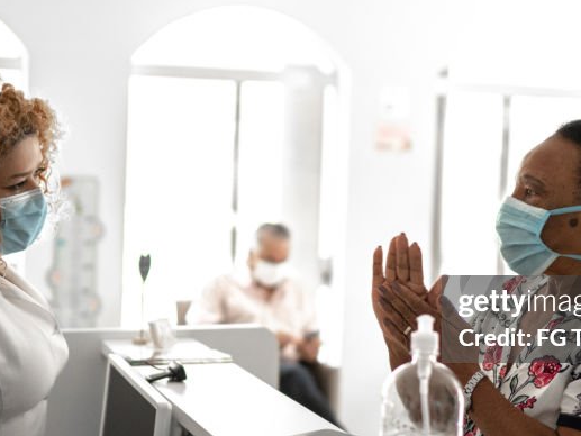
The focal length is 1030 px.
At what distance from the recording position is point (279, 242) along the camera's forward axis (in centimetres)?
510

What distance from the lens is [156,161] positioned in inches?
231

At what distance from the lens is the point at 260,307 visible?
508 cm

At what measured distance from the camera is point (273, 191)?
6.14 m

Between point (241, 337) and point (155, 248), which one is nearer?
point (241, 337)

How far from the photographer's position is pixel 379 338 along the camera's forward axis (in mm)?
5344

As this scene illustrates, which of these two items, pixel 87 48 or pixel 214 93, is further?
pixel 214 93

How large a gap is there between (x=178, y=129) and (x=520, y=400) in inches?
178

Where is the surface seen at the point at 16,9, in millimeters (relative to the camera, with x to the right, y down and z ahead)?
(-1228, -936, 4637)

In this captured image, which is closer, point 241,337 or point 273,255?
point 241,337

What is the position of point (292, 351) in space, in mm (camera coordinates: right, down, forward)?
(12, 651, 5049)

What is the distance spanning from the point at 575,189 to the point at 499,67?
4802mm

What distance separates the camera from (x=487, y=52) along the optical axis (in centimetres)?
602

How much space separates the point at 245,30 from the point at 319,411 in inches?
95.5

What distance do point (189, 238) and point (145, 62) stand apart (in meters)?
1.05

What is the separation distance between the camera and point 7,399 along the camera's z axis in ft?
5.73

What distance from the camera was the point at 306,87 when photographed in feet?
19.7

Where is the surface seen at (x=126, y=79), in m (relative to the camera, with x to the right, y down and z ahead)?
(-0.77, -0.65, 4.85)

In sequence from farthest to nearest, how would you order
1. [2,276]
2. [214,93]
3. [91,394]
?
[214,93], [91,394], [2,276]

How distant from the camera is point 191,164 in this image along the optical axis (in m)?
5.91

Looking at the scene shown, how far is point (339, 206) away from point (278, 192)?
0.92m

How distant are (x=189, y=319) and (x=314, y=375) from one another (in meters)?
0.70

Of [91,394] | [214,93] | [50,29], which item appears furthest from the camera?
[214,93]
